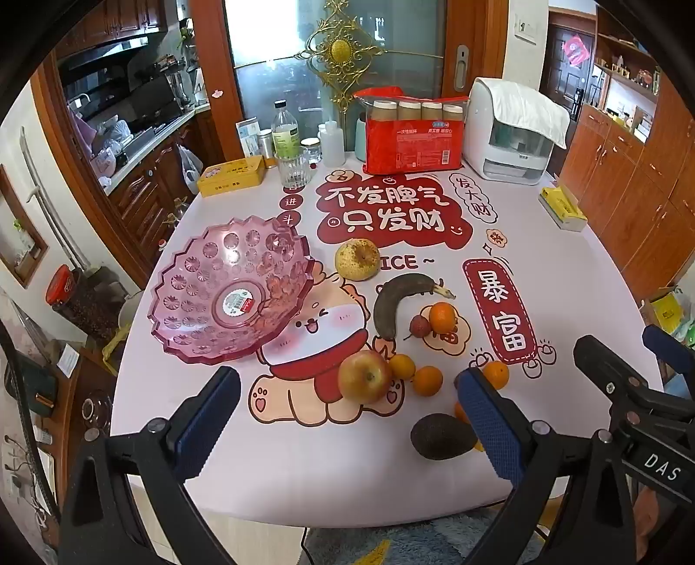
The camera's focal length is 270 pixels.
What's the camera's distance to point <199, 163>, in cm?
162.2
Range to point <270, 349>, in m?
0.373
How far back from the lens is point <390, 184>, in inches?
24.3
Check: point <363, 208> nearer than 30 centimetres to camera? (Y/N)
N
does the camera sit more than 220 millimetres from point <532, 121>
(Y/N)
Y
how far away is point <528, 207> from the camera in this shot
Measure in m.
0.571
